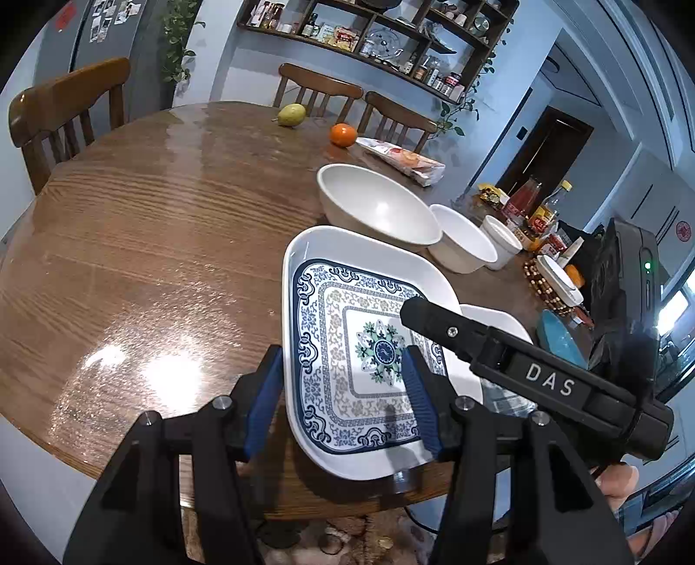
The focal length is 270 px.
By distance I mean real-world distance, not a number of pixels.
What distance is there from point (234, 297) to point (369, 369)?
0.106 metres

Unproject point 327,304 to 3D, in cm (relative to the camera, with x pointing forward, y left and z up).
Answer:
(15.3, 1.2, -1.2)

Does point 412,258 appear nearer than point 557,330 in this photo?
Yes

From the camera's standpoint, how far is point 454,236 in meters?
0.371

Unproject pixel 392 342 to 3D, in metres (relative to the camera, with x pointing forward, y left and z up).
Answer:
(0.160, -0.027, -0.036)

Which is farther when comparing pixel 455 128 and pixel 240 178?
pixel 455 128

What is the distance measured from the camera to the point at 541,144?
2.602 metres

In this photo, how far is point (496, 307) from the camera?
32.4 centimetres

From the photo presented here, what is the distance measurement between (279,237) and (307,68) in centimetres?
138.9

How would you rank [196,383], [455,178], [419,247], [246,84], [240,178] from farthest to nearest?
1. [455,178]
2. [246,84]
3. [240,178]
4. [419,247]
5. [196,383]

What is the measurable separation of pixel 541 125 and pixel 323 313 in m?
4.082

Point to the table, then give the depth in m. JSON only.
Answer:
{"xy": [143, 244], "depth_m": 0.169}

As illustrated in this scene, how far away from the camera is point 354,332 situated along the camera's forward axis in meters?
0.151

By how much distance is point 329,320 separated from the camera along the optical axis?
0.483 feet

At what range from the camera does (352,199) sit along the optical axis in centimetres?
30.1

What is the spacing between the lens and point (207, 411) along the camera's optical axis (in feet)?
0.221

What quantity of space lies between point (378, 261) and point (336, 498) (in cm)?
15.6

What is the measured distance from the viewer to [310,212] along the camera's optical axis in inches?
11.52
